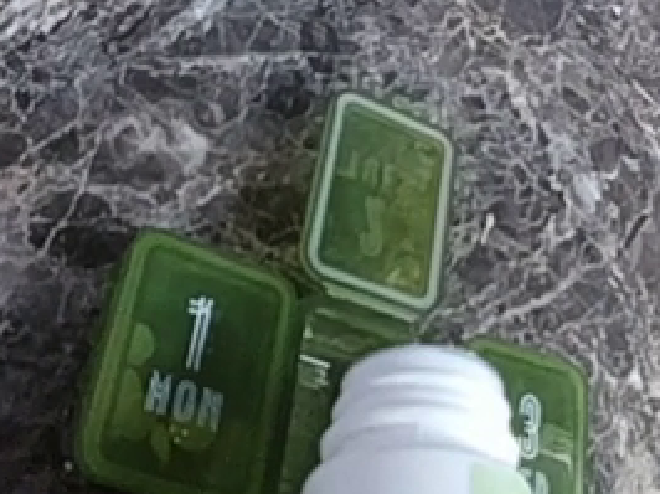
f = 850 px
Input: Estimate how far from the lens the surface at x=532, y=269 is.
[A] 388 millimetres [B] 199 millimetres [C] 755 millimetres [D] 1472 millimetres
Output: B
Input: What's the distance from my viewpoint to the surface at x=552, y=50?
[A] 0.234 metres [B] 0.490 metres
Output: A
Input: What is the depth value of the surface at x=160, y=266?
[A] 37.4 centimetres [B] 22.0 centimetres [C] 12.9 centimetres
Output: C
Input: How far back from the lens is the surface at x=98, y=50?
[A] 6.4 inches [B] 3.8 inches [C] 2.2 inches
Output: A
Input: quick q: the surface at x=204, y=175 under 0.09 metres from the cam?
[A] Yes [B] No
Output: B
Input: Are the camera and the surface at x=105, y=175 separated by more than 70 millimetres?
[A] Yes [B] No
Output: A
